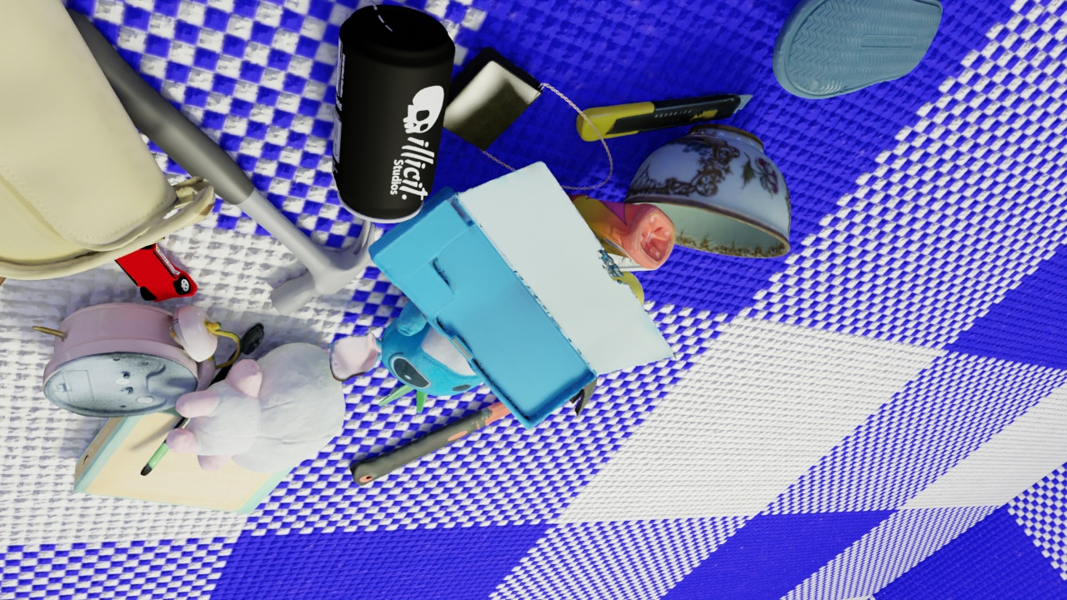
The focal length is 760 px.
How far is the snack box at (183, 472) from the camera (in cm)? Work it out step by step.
Edge pixels: (88, 447), (288, 473)
Physical span across the view ≈ 21.5 cm
Apparent span = sqrt((288 - 88)^2 + (473 - 447)^2) = 202 px
Depth = focal length * physical span / apparent span = 760 * 21.5 / 202 = 80.9 cm
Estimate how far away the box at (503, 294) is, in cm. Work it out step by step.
Edge pixels: (443, 191), (581, 392)
Physical span across the view ≈ 21.7 cm
Apparent span = sqrt((581 - 443)^2 + (392 - 191)^2) = 244 px
Depth = focal length * physical span / apparent span = 760 * 21.7 / 244 = 67.6 cm
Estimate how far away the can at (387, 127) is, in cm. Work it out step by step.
Edge pixels: (399, 5), (385, 223)
Physical span across the view ≈ 16.4 cm
Apparent span = sqrt((399 - 385)^2 + (223 - 5)^2) = 218 px
Depth = focal length * physical span / apparent span = 760 * 16.4 / 218 = 57.2 cm
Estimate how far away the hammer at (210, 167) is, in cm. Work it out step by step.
Edge pixels: (69, 14), (375, 234)
Physical span across the view ≈ 29.2 cm
Apparent span = sqrt((375 - 69)^2 + (234 - 14)^2) = 377 px
Depth = focal length * physical span / apparent span = 760 * 29.2 / 377 = 58.9 cm
